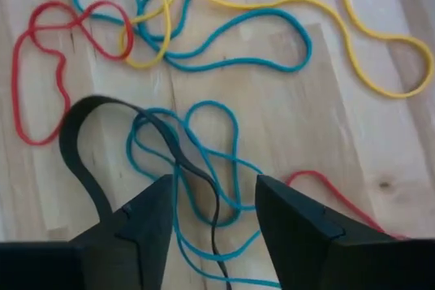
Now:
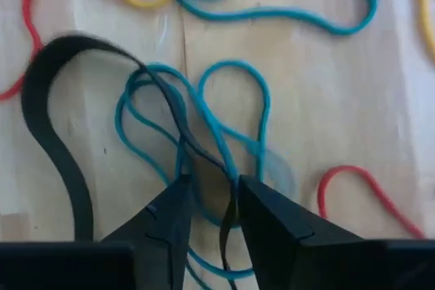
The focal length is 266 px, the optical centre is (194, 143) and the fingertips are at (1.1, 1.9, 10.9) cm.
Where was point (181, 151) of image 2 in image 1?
[177, 170]
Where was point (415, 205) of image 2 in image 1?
[363, 197]
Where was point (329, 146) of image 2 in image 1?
[289, 156]
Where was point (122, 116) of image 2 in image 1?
[131, 148]
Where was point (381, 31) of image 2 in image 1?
[318, 63]
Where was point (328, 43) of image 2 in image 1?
[280, 79]
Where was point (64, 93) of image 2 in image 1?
[89, 134]
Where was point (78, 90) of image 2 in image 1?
[99, 132]
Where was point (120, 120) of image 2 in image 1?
[130, 151]
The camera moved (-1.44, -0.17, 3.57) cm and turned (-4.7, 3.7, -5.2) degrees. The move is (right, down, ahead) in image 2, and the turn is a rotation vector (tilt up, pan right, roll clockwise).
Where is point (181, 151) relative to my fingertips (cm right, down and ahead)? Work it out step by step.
In image 1: (177, 170)
Lens distortion: small
Without the rotation = (177, 170) rotated by (4.7, -3.7, 5.2) degrees = (158, 146)
Shift in x = 158 − 181 = -23 px
Pixels from centre = 158 − 194 = -36 px
Depth = (focal length × move right − pixels from centre × move ahead) / shift = (266 × (-1.44) − (-36) × 3.57) / (-23) = (-383.04 − (-128.52)) / (-23) = -254.52 / (-23) = 11.1 cm
Right of the camera = (x − centre x) × depth / focal length = (181 − 194) × 11.1 / 266 = -0.5 cm
Down from the camera = (y − centre y) × depth / focal length = (151 − 143) × 11.1 / 266 = 0.3 cm
Offset = (right, down, depth) − fingertips = (-0.5, 0.3, 11.1) − (1.1, 1.9, 10.9) = (-1.6, -1.6, 0.2) cm
Between the fingers? maybe
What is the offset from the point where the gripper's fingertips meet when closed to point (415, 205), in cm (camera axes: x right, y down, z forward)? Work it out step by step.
In image 1: (363, 197)
Lens distortion: small
Without the rotation = (363, 197) rotated by (4.7, -3.7, 5.2) degrees = (333, 187)
Shift in x = 333 − 415 = -82 px
Pixels from centre = 333 − 194 = 139 px
Depth = (focal length × move right − pixels from centre × move ahead) / shift = (266 × (-1.44) − 139 × 3.57) / (-82) = (-383.04 − 496.23) / (-82) = -879.27 / (-82) = 10.7 cm
Right of the camera = (x − centre x) × depth / focal length = (415 − 194) × 10.7 / 266 = 8.9 cm
Down from the camera = (y − centre y) × depth / focal length = (205 − 143) × 10.7 / 266 = 2.5 cm
Offset = (right, down, depth) − fingertips = (8.9, 2.5, 10.7) − (1.1, 1.9, 10.9) = (7.8, 0.6, -0.2) cm
Between the fingers? no
